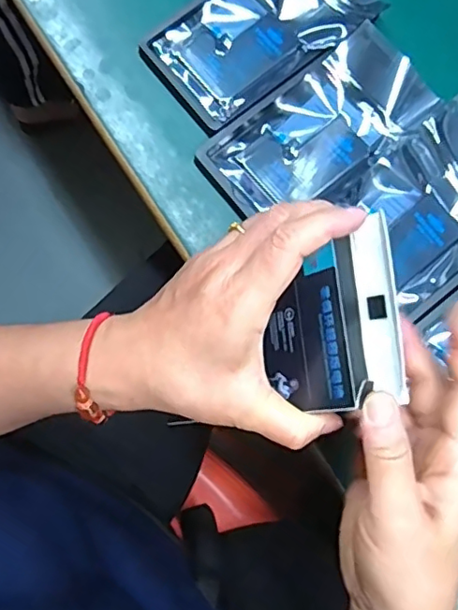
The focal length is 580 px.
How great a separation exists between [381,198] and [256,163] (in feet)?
0.299

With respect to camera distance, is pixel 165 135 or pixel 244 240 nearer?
pixel 244 240

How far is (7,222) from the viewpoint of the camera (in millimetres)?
1206

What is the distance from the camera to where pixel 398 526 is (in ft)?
0.824

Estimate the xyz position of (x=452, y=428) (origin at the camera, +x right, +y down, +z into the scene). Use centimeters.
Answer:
(10.5, 5.8, 27.4)

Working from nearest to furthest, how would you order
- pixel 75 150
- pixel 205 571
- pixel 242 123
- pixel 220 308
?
pixel 220 308, pixel 242 123, pixel 205 571, pixel 75 150

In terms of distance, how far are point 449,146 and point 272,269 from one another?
205 mm

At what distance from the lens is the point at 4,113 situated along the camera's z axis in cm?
117.1

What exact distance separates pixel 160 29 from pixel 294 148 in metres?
0.135

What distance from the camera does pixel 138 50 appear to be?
0.421 m

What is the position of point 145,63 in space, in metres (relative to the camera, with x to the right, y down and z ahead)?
(-0.062, -0.179, 0.421)

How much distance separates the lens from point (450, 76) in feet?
1.314

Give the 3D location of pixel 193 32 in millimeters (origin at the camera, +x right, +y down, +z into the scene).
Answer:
(-26, -203, 423)

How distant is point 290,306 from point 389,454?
0.294ft

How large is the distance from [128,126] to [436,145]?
8.59 inches

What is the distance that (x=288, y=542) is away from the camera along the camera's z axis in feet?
1.693

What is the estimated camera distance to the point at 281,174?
15.96 inches

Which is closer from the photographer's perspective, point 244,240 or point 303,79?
point 244,240

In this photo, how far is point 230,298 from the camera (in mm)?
274

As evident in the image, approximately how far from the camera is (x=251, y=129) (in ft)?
1.351

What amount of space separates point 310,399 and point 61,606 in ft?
0.483

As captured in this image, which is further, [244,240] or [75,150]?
[75,150]

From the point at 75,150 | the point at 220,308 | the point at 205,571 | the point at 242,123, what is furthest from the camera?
the point at 75,150
